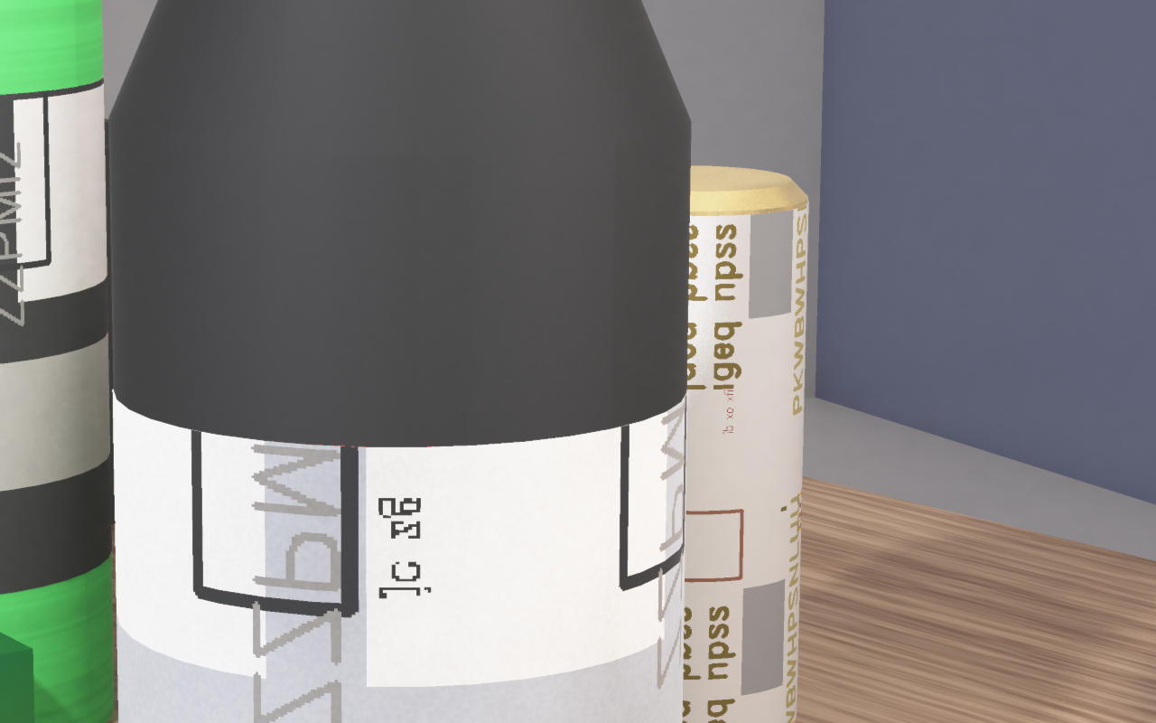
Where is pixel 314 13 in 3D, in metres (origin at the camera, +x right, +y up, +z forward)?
(-0.032, 0.042, 0.394)

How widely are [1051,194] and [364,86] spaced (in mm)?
4103

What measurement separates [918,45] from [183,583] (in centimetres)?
432.2

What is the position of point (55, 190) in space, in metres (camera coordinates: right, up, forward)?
(-0.119, 0.039, 0.743)

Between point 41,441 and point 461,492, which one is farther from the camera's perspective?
point 41,441

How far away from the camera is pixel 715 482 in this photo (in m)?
0.747

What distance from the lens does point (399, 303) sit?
1.289ft

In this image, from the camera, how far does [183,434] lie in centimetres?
40.6

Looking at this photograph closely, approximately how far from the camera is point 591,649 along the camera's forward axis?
0.411m

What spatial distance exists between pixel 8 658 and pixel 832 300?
4.238 metres

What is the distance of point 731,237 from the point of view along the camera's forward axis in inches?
29.00

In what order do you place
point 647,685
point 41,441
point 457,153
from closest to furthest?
point 457,153 < point 647,685 < point 41,441

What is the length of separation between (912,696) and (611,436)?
1.381 feet

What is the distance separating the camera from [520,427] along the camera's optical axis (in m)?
0.400

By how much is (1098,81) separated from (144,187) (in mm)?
4007

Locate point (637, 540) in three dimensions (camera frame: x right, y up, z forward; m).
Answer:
(0.008, -0.023, 0.415)

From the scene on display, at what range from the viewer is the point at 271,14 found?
0.396 meters

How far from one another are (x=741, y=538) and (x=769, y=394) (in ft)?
0.111

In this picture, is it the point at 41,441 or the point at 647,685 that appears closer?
the point at 647,685

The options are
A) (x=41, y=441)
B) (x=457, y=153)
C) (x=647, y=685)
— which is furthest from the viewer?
(x=41, y=441)

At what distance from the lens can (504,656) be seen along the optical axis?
40.4 cm

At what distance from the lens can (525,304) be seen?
397mm
